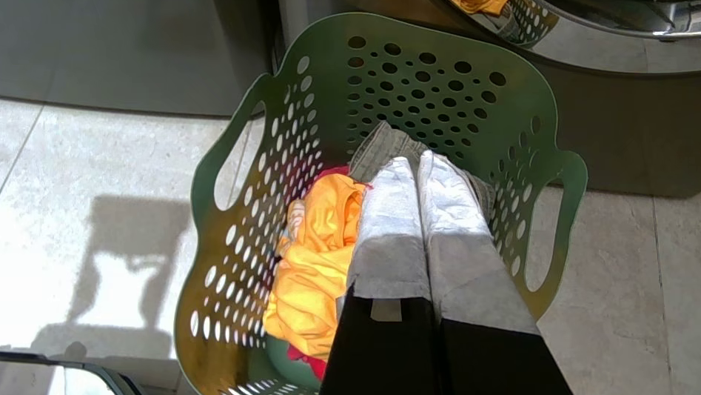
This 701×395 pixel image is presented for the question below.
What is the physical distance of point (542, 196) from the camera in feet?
2.428

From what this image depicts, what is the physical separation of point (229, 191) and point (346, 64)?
0.984 ft

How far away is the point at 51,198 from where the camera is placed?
72.3 cm

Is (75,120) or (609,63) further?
(75,120)

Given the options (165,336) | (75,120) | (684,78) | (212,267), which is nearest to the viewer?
(212,267)

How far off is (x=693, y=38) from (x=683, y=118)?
0.510 ft

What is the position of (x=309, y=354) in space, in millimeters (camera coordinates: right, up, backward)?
(-48, -183, -565)

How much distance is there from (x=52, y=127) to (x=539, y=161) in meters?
0.726

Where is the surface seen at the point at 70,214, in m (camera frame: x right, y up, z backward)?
(-0.406, -0.024, -0.713)

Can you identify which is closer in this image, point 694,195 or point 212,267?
point 212,267

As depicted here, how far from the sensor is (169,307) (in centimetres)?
66.6

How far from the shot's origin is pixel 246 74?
0.673 metres

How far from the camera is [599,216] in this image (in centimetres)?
72.9

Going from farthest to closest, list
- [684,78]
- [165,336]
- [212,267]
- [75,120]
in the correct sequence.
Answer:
[75,120], [165,336], [684,78], [212,267]

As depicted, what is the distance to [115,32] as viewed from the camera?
1.975 feet

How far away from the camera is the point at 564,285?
0.689 m

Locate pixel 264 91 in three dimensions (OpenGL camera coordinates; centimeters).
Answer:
(-7.5, 9.3, -42.2)

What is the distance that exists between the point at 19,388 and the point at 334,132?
0.444m

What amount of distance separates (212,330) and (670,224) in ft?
2.280

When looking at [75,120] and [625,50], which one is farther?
[75,120]

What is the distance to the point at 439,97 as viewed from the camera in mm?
555

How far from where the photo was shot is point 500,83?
508mm

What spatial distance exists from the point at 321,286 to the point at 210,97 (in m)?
0.372
